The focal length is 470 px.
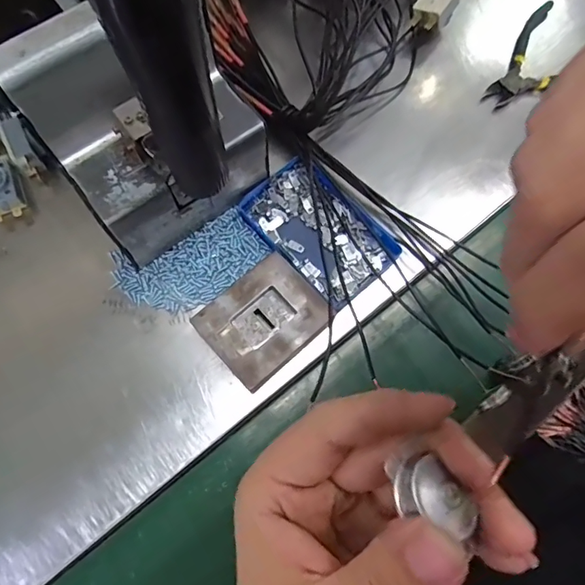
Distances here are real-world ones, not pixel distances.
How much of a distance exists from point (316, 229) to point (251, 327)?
95 millimetres

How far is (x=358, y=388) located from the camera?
35.3cm

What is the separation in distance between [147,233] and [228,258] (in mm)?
64

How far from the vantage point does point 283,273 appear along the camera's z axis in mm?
330

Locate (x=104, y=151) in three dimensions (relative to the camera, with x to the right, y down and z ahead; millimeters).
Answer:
(-119, -89, 295)

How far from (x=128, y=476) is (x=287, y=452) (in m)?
0.195

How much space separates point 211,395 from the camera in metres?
0.328

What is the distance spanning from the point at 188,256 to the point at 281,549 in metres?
0.240

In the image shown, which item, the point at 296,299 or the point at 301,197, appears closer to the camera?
the point at 296,299

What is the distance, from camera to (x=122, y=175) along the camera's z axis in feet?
0.956

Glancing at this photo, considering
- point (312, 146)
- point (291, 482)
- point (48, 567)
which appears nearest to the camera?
point (291, 482)

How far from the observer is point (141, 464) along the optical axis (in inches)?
12.37

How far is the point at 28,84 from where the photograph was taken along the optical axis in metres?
0.246

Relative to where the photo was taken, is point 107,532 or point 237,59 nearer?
point 107,532

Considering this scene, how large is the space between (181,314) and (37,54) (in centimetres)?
17.9

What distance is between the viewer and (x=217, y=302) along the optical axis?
32.3cm

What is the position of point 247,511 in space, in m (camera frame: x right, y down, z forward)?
(-0.016, 0.079, 0.168)

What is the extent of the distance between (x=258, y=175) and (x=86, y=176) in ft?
0.407

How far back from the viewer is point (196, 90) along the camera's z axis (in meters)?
0.209

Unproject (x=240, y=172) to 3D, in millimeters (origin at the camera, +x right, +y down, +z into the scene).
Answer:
(-37, -86, 334)

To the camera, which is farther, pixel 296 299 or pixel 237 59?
pixel 237 59

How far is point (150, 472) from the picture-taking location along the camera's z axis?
1.025 feet

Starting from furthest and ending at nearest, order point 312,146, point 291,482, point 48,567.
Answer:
point 312,146, point 48,567, point 291,482
